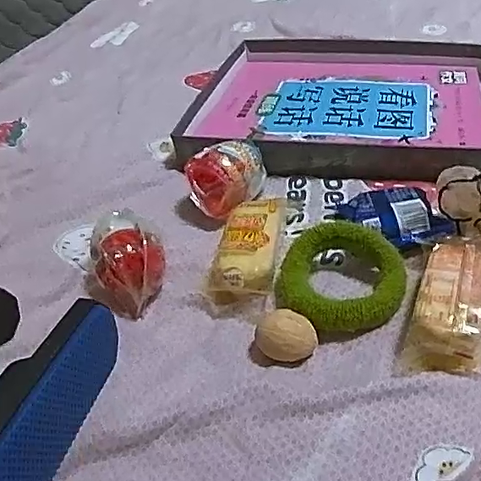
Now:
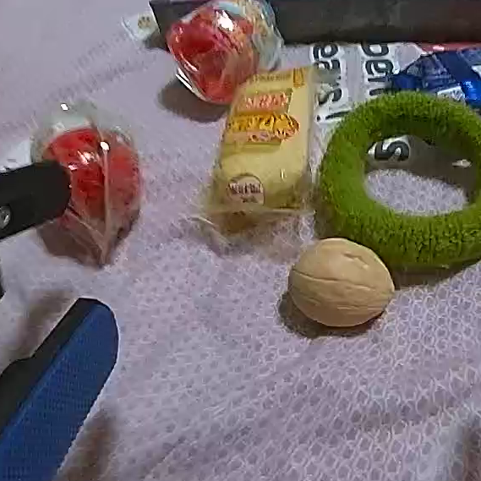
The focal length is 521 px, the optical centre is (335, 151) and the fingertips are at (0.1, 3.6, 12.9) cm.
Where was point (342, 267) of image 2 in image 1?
[285, 324]
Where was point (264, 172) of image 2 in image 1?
[245, 267]
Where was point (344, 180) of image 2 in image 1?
[295, 275]
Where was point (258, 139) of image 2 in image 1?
[242, 246]
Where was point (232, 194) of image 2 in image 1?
[224, 279]
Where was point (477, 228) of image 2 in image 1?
[371, 308]
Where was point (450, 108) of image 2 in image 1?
[366, 233]
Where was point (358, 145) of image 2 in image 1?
[306, 254]
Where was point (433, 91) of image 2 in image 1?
[360, 220]
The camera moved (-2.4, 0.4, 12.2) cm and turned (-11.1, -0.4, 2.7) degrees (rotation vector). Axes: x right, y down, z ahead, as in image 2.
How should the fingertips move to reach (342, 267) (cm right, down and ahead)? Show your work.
Same point in image 1: (285, 324)
Lens distortion: too large to triangulate
Estimated depth ≈ 16.6 cm
Right of the camera = (x - centre x) * depth / focal length = (342 - 335) * 16.6 / 521 = 0.2 cm
Down from the camera = (y - centre y) * depth / focal length = (267 - 151) * 16.6 / 521 = 3.7 cm
From the fingertips = (right, down, depth) - fingertips = (0.2, 3.7, 16.6) - (0.1, 3.6, 12.9) = (0.1, 0.1, 3.7) cm
Between the fingers? no
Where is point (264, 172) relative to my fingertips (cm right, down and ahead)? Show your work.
Same point in image 1: (245, 267)
Lens distortion: too large to triangulate
Estimated depth ≈ 19.9 cm
Right of the camera = (x - centre x) * depth / focal length = (264 - 335) * 19.9 / 521 = -2.7 cm
Down from the camera = (y - centre y) * depth / focal length = (172 - 151) * 19.9 / 521 = 0.8 cm
From the fingertips = (right, down, depth) - fingertips = (-2.7, 0.8, 19.9) - (0.1, 3.6, 12.9) = (-2.8, -2.8, 7.0) cm
Between the fingers? no
